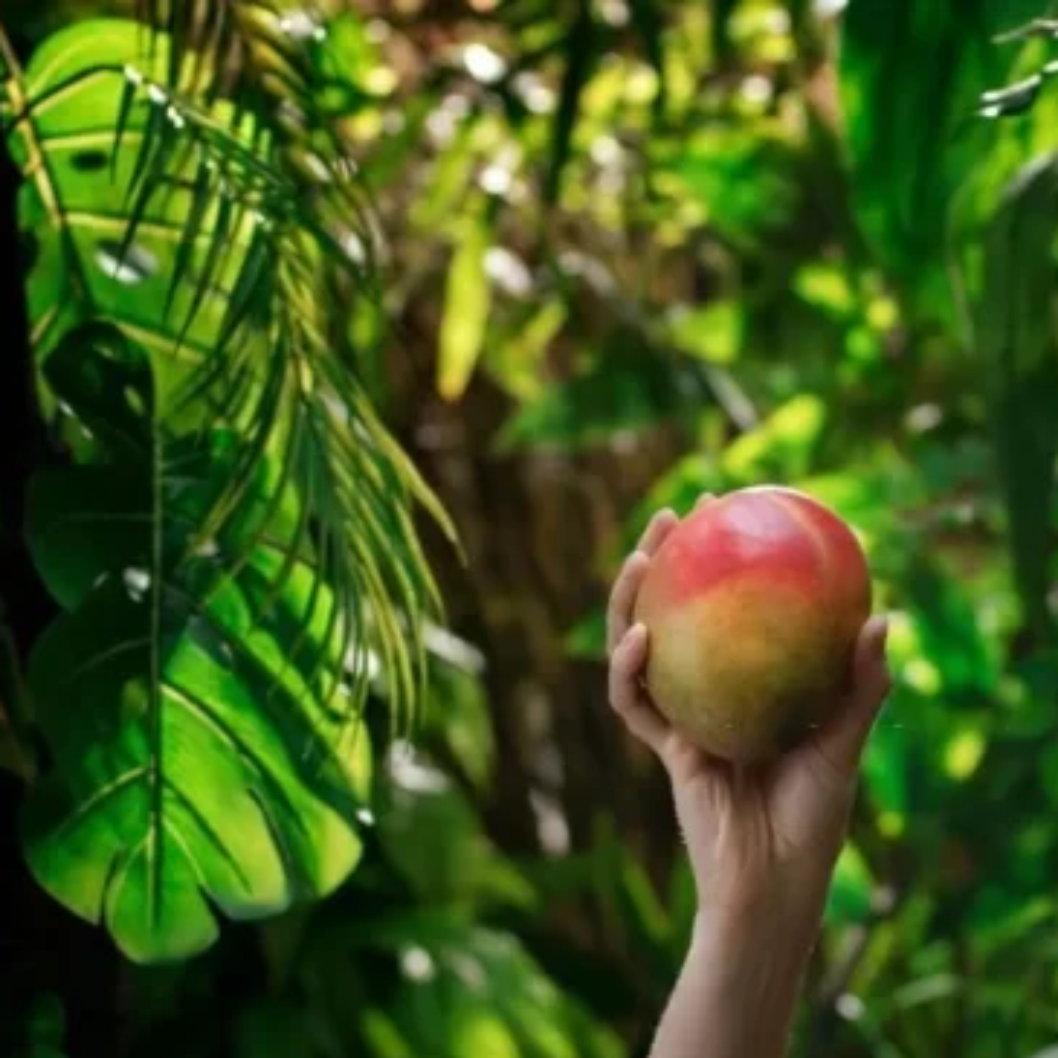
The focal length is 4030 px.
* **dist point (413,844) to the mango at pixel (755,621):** 0.87 m
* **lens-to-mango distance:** 1.51 m
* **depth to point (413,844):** 2.35 m
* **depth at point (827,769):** 1.49 m
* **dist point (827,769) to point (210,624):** 0.31 m
